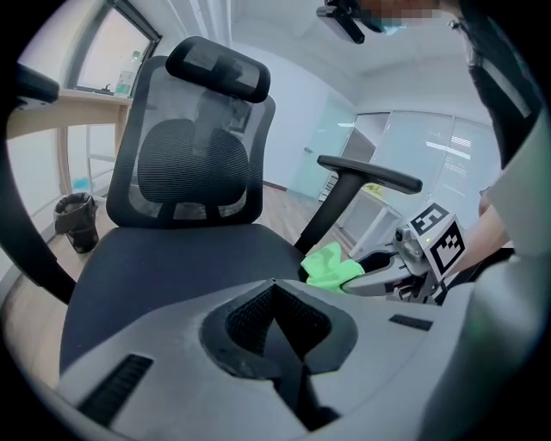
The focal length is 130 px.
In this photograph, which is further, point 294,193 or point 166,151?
point 294,193

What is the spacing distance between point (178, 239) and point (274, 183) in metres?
2.61

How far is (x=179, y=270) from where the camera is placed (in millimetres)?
228

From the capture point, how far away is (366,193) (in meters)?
1.39

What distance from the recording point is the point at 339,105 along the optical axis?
2070mm

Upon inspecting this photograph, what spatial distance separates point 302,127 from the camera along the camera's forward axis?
2.23m

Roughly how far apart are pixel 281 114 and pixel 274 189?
1518 millimetres

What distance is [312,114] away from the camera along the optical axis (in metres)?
2.12

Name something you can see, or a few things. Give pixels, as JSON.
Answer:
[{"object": "mesh backrest", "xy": [194, 164]}]

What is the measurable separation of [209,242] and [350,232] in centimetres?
232.5

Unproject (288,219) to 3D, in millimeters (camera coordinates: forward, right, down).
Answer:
(1740, 176, 10)

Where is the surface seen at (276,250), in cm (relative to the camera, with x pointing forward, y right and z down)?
(36.0, 0.3, 9.0)

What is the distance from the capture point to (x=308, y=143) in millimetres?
2419

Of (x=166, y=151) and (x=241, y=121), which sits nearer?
(x=166, y=151)

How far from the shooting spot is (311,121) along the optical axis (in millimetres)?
2190

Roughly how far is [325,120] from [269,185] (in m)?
1.84

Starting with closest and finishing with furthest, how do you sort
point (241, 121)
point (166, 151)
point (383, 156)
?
point (166, 151) < point (241, 121) < point (383, 156)

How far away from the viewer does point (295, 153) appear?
249.7cm
